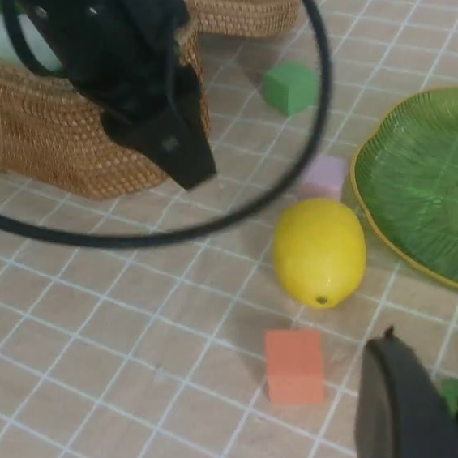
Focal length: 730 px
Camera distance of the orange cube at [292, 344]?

In camera coordinates, the orange cube at [292, 344] has a depth of 47.4 centimeters.

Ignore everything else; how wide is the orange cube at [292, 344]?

The real-world width of the orange cube at [292, 344] is close to 3.5 centimeters.

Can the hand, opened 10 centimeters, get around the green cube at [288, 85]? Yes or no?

yes

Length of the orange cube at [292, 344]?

Measured end to end, the orange cube at [292, 344] is approximately 4.8 centimeters.

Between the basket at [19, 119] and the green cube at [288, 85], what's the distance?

A straight line from the basket at [19, 119] to the green cube at [288, 85] would be 24.7 centimeters long.

